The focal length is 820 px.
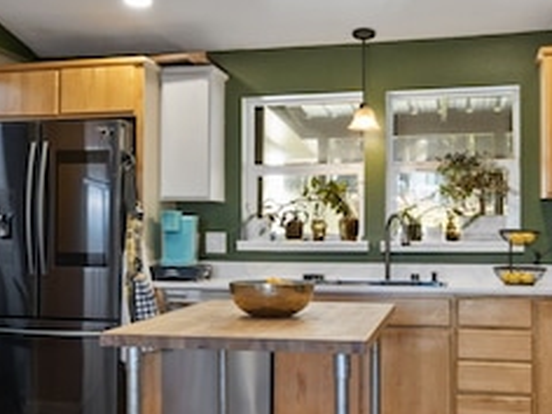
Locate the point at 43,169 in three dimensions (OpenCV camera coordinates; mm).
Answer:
(-1293, -207, 4420)

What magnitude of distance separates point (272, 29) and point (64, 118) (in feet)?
4.48

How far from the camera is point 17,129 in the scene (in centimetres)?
448

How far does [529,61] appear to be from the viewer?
4.99m

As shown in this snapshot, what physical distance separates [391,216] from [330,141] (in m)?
0.63

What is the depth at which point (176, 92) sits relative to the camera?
5036 mm

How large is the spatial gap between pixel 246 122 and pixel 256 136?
0.11m

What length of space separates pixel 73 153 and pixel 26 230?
0.50 meters

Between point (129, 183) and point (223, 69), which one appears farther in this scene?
point (223, 69)

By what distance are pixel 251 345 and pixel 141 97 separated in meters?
2.84

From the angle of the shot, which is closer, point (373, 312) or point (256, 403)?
point (373, 312)

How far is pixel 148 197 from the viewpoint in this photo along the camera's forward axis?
4.85m

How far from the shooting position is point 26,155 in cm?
445

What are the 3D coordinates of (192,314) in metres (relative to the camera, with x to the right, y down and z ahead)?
(-0.29, 0.37, 2.80)

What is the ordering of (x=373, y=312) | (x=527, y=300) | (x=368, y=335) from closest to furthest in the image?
(x=368, y=335) → (x=373, y=312) → (x=527, y=300)

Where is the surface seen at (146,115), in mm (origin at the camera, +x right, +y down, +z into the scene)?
(-779, -538, 4814)

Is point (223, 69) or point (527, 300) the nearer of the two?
point (527, 300)

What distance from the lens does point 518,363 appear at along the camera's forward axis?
423cm

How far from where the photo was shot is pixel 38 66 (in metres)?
4.85

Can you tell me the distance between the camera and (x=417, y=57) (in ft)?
16.8

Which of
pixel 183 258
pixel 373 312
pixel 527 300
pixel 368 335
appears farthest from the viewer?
pixel 183 258

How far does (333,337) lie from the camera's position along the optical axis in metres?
2.24

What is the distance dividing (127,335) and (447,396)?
2437 mm
